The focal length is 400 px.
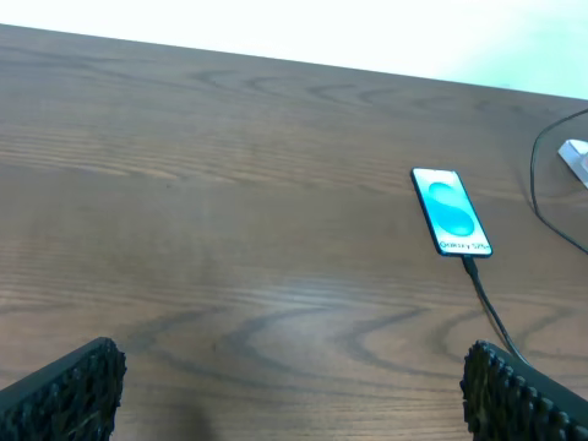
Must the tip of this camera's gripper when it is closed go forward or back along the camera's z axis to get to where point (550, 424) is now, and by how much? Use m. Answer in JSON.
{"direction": "back", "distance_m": 0.032}

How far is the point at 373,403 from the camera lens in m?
0.362

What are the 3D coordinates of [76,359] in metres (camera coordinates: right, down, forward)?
(-0.043, 0.028, 0.079)

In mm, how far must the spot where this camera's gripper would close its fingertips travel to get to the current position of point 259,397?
282

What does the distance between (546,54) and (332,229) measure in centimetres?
67.7

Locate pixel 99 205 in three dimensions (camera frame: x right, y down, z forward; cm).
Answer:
(-22.1, -1.7, 45.4)

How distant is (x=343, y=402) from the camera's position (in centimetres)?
35.8

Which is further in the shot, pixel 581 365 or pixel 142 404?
pixel 581 365

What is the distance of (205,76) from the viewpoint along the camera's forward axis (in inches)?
26.27

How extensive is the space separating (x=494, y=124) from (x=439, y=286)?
1.400ft

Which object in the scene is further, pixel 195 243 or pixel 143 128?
pixel 143 128

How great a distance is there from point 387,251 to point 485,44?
555 mm

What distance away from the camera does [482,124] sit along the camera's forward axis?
72.8cm

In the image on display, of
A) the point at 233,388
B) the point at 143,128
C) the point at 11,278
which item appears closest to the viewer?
the point at 233,388

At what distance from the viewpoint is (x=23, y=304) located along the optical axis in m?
0.366

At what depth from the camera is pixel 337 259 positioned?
464 mm

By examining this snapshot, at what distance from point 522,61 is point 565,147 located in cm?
25.4

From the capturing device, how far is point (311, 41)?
736 millimetres

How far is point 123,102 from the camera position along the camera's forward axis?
0.584 metres

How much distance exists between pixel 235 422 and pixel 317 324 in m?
0.121

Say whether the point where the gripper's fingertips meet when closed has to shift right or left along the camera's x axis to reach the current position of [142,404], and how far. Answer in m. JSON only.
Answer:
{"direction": "left", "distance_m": 0.125}

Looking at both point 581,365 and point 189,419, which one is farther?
point 581,365

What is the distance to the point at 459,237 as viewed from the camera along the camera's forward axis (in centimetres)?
51.0

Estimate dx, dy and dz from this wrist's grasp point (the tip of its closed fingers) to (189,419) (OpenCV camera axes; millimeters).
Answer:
(-86, 131, 232)

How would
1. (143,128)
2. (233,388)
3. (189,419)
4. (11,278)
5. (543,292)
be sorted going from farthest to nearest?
(143,128)
(543,292)
(11,278)
(233,388)
(189,419)

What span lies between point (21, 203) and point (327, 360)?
14.56 inches

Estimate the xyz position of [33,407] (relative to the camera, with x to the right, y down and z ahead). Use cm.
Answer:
(-4.3, 3.1, 6.5)
